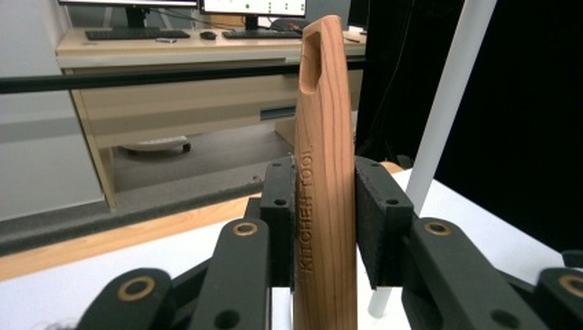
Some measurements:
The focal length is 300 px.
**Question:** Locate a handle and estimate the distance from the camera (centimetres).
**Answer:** (323, 186), 9.0 centimetres

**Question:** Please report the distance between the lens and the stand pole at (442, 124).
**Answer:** That's 23.9 centimetres.

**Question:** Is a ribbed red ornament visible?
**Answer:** No.

